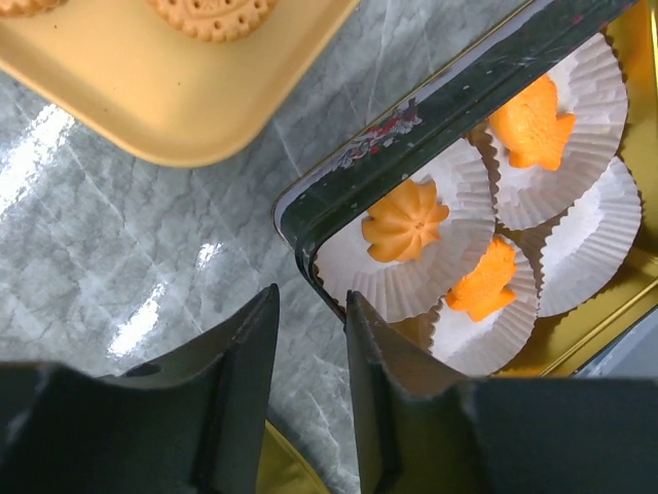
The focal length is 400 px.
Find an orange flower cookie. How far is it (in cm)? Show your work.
Location: (405, 218)
Endpoints: (368, 253), (436, 201)
Apparent size = √((436 - 368)² + (253 - 201)²) = 86 px
True size ≈ 4.1 cm
Distance from the camera = focal length · true size / apparent size = 400 · 4.1 / 86 = 19.1 cm
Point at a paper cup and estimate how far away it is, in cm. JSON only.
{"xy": [577, 251], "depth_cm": 25.4}
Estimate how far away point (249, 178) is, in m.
0.17
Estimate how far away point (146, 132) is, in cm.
14.6
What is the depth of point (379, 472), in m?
0.07
